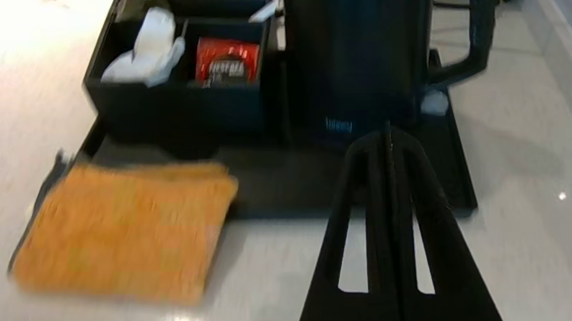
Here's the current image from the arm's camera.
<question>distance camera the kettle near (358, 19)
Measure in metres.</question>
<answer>0.353 metres.</answer>
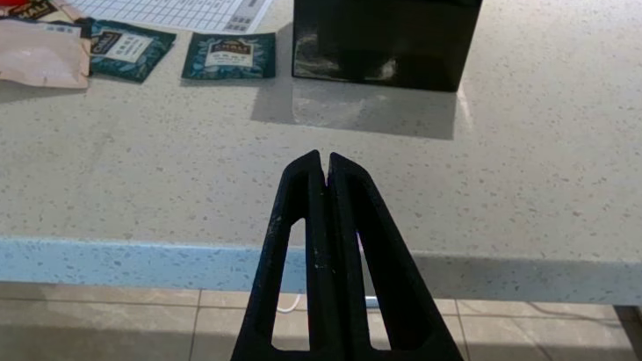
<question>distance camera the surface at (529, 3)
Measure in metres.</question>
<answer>0.604 metres.</answer>
